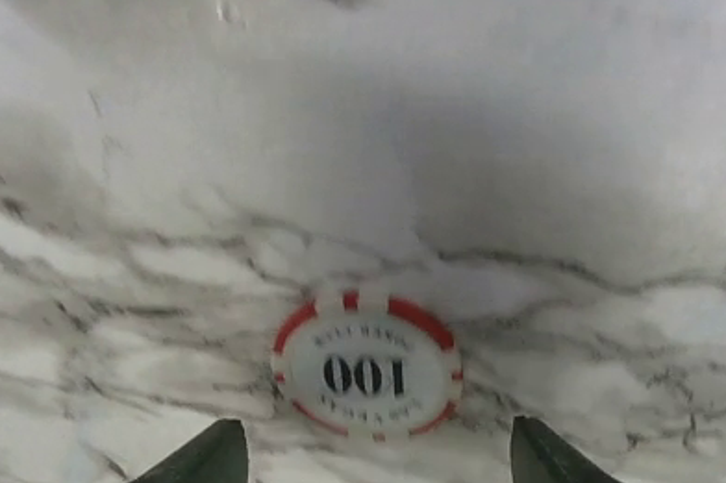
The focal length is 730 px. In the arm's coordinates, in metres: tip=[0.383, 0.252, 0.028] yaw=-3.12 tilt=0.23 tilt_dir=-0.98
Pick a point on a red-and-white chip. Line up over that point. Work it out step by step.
Red-and-white chip: at (363, 359)
Going straight down, the gripper lands at: (387, 392)
Offset right in the image ≈ -0.005 m
Offset up in the image ≈ 0.009 m
Image right, in the arm's axes = (cos(yaw), sin(yaw)) = (cos(-3.12), sin(-3.12)) = (-1.000, -0.022)
Image up, in the arm's axes = (-sin(yaw), cos(yaw)) = (0.022, -1.000)
Move = offset right × image right + offset up × image up = -0.005 × (-1.000, -0.022) + 0.009 × (0.022, -1.000) = (0.005, -0.009) m
Goal = tip + move = (0.383, 0.252) + (0.005, -0.009) = (0.388, 0.243) m
Distance to move = √(0.005² + (-0.009)²) = 0.010 m
Lined up before moving (within 0.02 m)? 0.010 < 0.02, so yes
